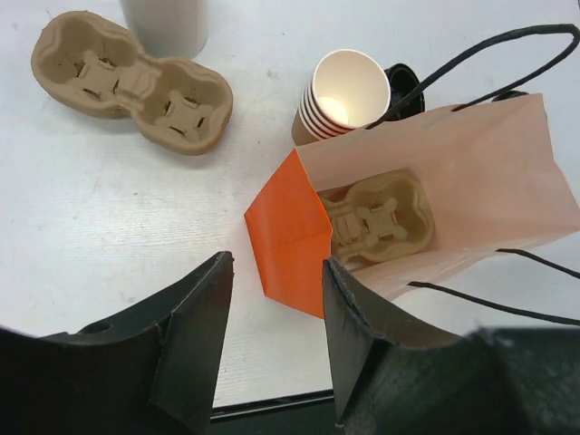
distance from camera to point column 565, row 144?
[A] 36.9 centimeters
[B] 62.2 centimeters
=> B
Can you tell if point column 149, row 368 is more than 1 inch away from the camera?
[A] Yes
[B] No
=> A
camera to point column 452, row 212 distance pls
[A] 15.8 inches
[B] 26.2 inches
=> A
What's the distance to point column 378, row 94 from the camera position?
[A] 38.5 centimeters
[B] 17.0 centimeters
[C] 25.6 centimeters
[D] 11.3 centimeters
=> A
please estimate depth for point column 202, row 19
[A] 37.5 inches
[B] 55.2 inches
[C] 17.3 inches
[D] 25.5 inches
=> C
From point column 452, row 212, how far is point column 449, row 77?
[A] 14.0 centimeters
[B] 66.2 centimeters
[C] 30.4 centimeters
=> C
